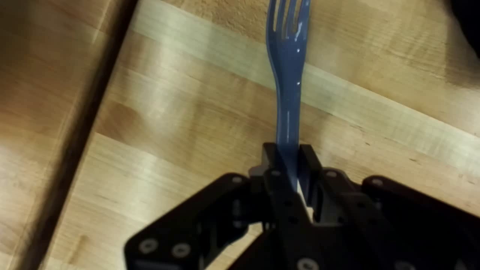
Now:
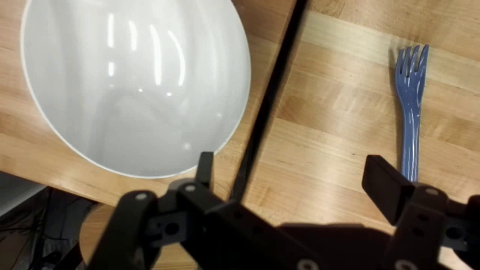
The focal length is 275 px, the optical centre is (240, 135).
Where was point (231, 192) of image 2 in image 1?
[30, 240]
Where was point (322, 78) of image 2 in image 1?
[159, 83]
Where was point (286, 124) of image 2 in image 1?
[110, 143]
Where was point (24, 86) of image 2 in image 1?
out of view
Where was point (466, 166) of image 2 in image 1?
hidden
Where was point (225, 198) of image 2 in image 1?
[16, 249]
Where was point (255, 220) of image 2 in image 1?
on the gripper
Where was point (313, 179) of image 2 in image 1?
hidden
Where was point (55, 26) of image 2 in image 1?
out of view
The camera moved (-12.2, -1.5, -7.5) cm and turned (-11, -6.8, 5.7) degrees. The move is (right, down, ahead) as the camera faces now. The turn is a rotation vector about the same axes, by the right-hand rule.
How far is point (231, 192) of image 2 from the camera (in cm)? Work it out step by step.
In image 1: (30, 240)
Lens distortion: small
Without the rotation = (30, 240) rotated by (11, 6.8, -5.7) degrees = (94, 194)
Shift in x = 94 - 231 = -137 px
Pixels from centre = 94 - 240 = -146 px
Depth = (focal length * move right - pixels from centre * move ahead) / shift = (275 * (-12.2) - (-146) * (-7.5)) / (-137) = (-3355 - 1095) / (-137) = -4450 / (-137) = 32.5 cm
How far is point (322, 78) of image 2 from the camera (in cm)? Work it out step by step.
In image 1: (159, 83)
Lens distortion: small
Without the rotation = (159, 83) rotated by (11, 6.8, -5.7) degrees = (183, 35)
Shift in x = 183 - 322 = -139 px
Pixels from centre = 183 - 240 = -57 px
Depth = (focal length * move right - pixels from centre * move ahead) / shift = (275 * (-12.2) - (-57) * (-7.5)) / (-139) = (-3355 - 427.5) / (-139) = -3782.5 / (-139) = 27.2 cm
